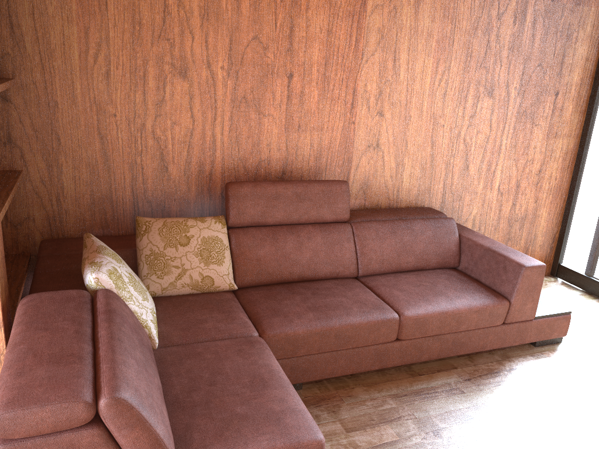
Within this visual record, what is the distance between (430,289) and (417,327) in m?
0.27

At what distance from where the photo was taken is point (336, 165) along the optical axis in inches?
110

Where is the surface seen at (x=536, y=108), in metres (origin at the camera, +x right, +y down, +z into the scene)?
(1.41, -0.73, 3.19)

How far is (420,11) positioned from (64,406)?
2455mm

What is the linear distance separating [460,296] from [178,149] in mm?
1497

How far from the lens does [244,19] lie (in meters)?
2.38

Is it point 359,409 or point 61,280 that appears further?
point 359,409

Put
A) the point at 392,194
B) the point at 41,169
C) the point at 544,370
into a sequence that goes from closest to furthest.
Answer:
the point at 41,169 → the point at 544,370 → the point at 392,194

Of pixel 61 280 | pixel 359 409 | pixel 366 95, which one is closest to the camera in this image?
pixel 61 280

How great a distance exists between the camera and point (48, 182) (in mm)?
2279

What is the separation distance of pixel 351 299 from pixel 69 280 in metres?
1.15

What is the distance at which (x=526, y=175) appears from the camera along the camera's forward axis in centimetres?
333

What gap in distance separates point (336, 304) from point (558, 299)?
1.81 m

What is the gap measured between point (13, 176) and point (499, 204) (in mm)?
2708

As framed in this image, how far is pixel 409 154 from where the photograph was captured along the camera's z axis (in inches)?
116

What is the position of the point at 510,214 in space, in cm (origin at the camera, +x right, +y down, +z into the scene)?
(132, -9, 338)

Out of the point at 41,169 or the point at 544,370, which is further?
the point at 544,370

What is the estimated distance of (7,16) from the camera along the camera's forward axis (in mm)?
2044

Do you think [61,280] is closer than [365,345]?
Yes

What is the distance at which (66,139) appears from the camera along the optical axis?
2.26m

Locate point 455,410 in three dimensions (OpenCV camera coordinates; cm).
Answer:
(60, 75, 212)

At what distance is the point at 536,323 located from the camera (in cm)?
259

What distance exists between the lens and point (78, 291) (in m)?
1.65
